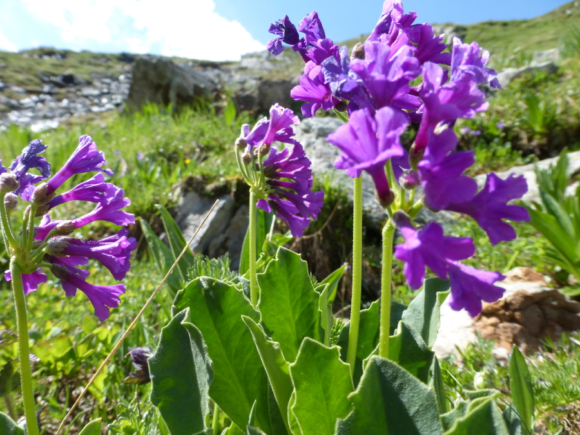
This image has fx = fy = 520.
**Question:** What depth would a depth sensor at the camera report for the hairy green stem at pixel <354, 275>?
A. 13.3 centimeters
B. 6.6 centimeters
**Answer:** A. 13.3 centimeters

**Question:** From the camera, how far is the individual purple flower at pixel <371, 145>?
A. 10.8 centimeters
B. 19.1 centimeters
**Answer:** A. 10.8 centimeters

**Question:** Less than 10 centimeters between the lens and the green leaf at pixel <289, 303>?
A. No
B. Yes
**Answer:** A. No

